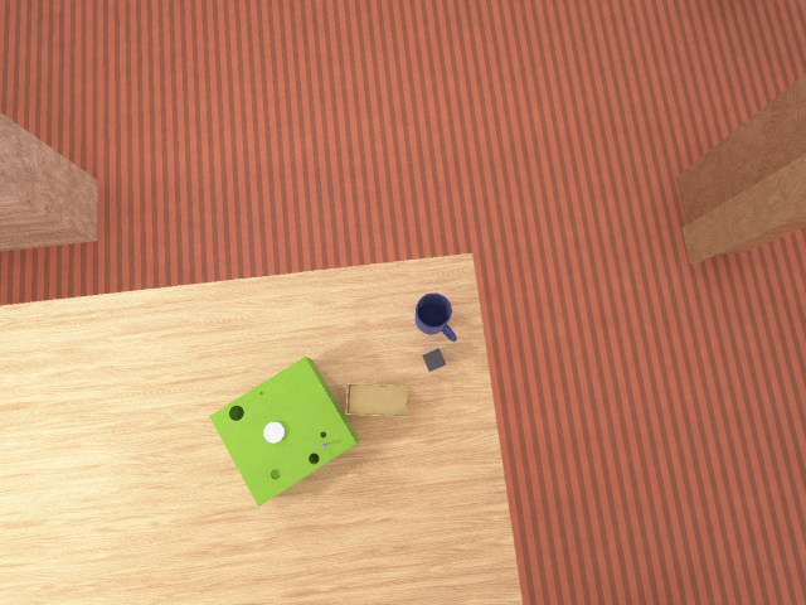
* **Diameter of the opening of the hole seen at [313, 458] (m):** 0.020
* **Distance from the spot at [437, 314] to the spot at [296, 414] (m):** 0.352
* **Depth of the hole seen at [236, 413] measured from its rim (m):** 0.049
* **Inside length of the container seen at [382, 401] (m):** 0.116
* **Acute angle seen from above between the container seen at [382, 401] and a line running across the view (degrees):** 2
